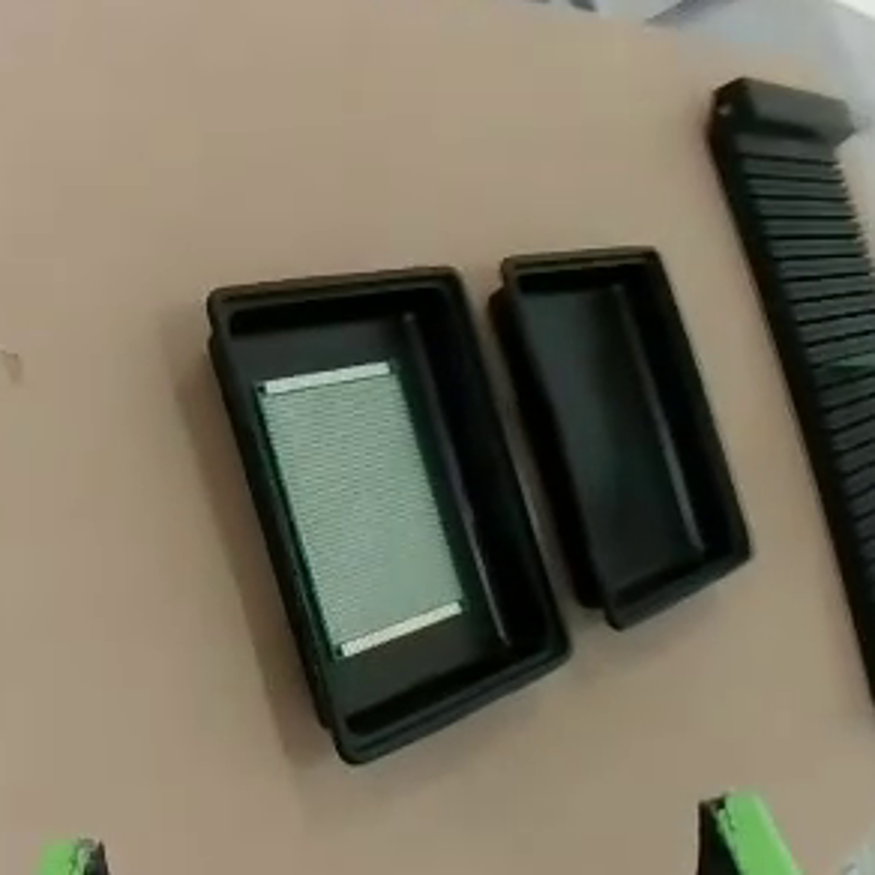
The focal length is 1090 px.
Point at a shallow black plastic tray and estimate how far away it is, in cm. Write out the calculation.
Position in the image: (612, 406)
Opposite edges: (567, 255), (673, 602)
Apparent size = √((673 − 567)² + (602 − 255)²) = 363 px
Physical size ≈ 18.8 cm
Depth = focal length × physical size / apparent size = 1090 × 18.8 / 363 = 56.5 cm
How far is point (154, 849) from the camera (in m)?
0.372
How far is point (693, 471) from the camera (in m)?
0.606
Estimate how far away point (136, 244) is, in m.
0.414
